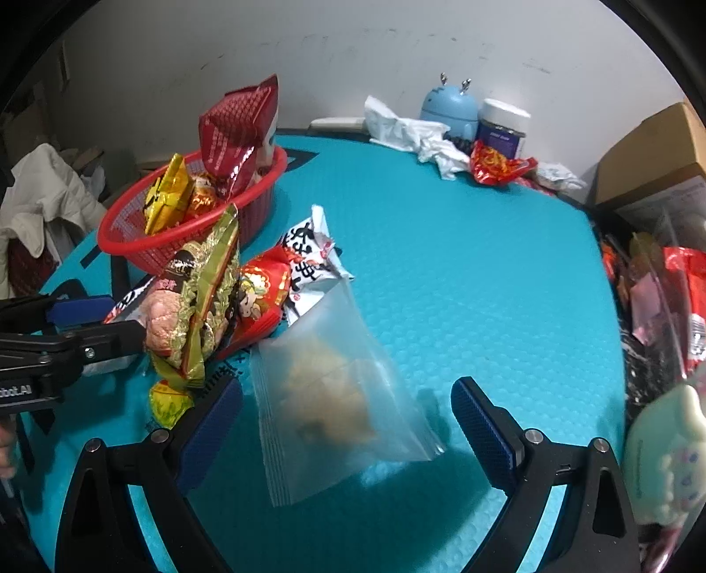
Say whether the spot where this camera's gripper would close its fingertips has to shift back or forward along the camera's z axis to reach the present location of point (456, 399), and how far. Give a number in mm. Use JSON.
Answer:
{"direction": "back", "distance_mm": 25}

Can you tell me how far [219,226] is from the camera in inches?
5.03

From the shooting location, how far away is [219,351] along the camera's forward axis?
129 millimetres

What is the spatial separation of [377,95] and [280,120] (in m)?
0.217

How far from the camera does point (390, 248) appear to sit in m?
0.199

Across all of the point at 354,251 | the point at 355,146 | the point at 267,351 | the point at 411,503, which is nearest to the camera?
the point at 411,503

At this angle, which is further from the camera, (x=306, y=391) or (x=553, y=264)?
(x=553, y=264)

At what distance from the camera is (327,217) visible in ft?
0.745

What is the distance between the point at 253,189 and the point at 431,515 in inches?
8.06

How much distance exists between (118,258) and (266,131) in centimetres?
21.9

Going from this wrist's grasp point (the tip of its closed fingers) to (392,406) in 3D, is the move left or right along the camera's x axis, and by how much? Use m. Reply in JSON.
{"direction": "right", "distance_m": 0.021}

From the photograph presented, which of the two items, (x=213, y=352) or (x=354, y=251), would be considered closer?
(x=213, y=352)

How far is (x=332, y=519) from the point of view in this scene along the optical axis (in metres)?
0.094

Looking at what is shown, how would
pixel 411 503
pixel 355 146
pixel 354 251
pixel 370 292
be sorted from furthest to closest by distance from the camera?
pixel 355 146 > pixel 354 251 > pixel 370 292 > pixel 411 503

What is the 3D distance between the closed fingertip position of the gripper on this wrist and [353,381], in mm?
4

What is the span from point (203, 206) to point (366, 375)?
214 millimetres

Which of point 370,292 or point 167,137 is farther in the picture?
point 167,137

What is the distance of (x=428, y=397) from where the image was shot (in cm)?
12.9

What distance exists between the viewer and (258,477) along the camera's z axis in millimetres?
106

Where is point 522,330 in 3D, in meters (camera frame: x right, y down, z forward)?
(0.112, 0.019, 0.148)

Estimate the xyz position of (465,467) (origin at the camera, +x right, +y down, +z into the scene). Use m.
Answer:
(0.057, 0.080, 0.104)

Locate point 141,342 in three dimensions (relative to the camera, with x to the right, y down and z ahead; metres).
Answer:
(-0.112, 0.023, 0.115)

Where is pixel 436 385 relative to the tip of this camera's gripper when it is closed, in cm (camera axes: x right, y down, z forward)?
(4.5, 0.8, 0.3)

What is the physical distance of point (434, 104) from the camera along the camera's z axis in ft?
0.907

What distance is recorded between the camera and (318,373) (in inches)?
5.30

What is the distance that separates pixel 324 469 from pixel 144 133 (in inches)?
45.04

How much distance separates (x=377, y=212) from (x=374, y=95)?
29.3 cm
